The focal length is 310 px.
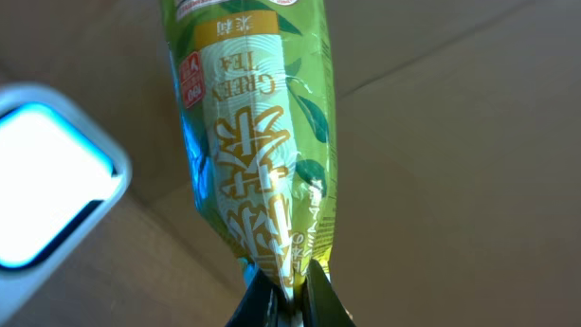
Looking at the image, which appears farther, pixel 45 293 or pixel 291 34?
pixel 45 293

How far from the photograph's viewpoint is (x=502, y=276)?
1.037 ft

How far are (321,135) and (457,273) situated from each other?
0.311m

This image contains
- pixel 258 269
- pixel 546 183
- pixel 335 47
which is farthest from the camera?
pixel 546 183

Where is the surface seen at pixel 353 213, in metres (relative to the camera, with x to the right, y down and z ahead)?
(0.061, 0.049, 0.299)

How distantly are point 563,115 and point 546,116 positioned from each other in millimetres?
10

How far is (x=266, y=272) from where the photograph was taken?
8.2 centimetres

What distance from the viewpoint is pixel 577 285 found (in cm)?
30.7

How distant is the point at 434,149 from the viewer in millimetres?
249

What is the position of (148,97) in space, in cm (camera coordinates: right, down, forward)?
(-12.1, -5.7, 26.1)

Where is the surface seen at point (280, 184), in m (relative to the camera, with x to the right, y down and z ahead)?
(-0.003, 0.006, 0.085)

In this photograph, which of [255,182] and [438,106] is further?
[438,106]

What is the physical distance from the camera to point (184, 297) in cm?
31.4

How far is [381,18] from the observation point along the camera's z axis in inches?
7.99

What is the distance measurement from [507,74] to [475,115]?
3.3 cm

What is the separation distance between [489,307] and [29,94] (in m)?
0.466

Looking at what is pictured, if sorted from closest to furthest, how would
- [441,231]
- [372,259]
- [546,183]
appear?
[546,183] → [441,231] → [372,259]

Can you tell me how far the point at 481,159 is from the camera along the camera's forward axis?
0.246 m

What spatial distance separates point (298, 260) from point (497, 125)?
0.217m

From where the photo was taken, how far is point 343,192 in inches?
11.29

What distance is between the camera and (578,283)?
305 mm

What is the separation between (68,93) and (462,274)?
1.388 feet

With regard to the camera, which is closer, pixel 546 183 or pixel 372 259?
pixel 546 183
